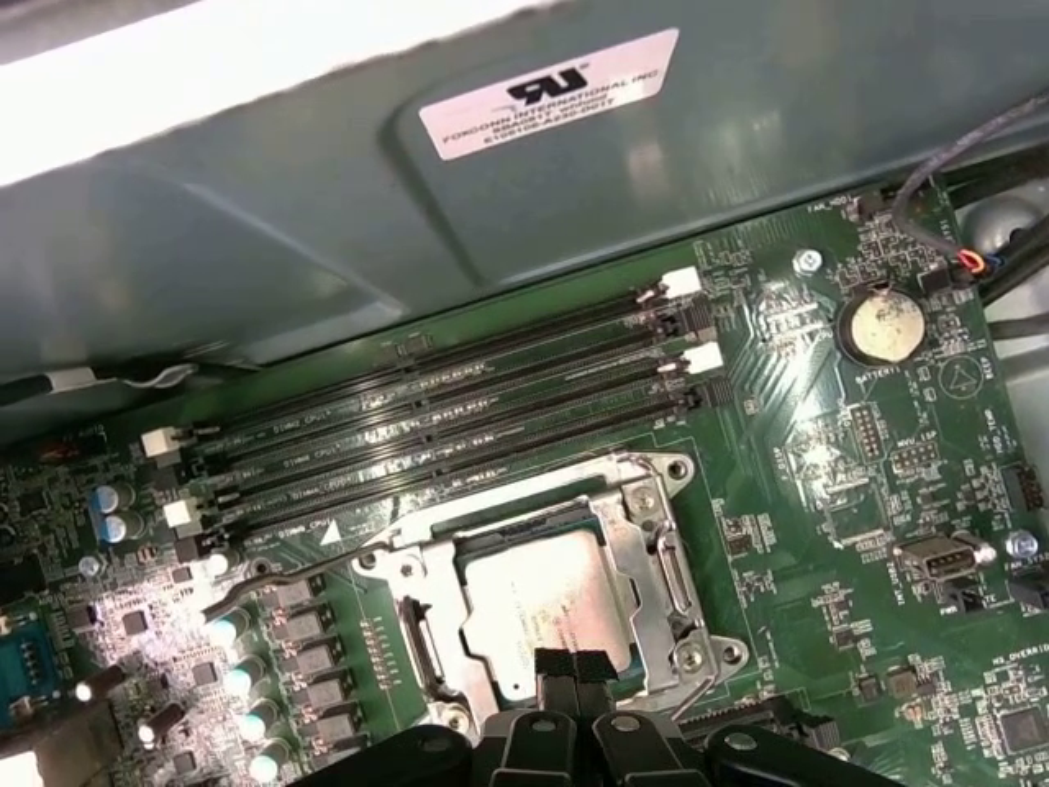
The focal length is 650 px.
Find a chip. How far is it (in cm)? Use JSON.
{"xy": [1021, 730], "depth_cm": 18.4}
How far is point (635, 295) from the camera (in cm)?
18.3
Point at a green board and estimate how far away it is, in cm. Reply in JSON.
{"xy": [831, 458], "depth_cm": 18.5}
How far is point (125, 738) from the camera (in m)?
0.195
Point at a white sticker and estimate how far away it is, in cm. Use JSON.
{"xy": [577, 89], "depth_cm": 7.7}
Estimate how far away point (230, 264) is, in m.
0.106
